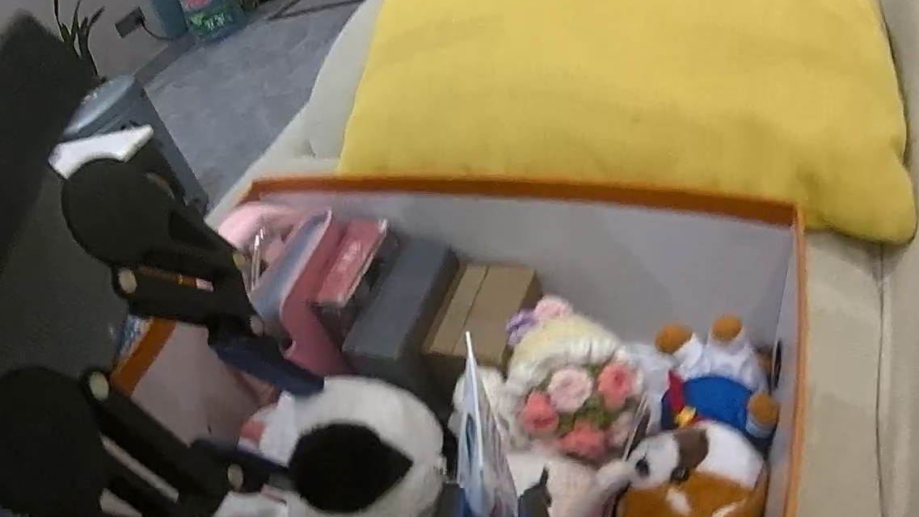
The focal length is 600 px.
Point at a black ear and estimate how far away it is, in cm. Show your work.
Location: (340, 466)
Opposite edges: (301, 437), (380, 497)
Apparent size = sqrt((380 - 301)**2 + (497 - 437)**2) = 99 px
Physical size ~ 4.2 cm
Distance from the camera = focal length * physical size / apparent size = 600 * 4.2 / 99 = 25.5 cm
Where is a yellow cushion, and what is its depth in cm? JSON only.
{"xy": [676, 22], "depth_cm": 33.5}
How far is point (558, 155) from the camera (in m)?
0.368
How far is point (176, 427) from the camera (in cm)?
29.1
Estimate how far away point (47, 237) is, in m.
0.155
